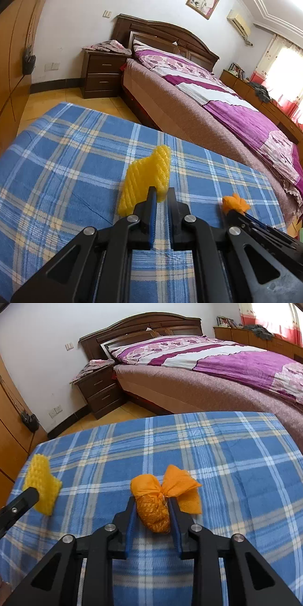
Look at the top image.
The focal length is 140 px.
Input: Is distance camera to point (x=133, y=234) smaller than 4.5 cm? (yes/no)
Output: no
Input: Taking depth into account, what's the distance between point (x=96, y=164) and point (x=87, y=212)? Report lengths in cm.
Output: 6.9 cm
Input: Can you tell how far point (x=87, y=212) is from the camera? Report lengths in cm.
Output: 13.2 cm
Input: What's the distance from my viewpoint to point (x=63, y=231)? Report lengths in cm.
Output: 10.8 cm
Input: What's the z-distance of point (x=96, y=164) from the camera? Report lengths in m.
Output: 0.181 m
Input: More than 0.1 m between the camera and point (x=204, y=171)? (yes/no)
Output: yes
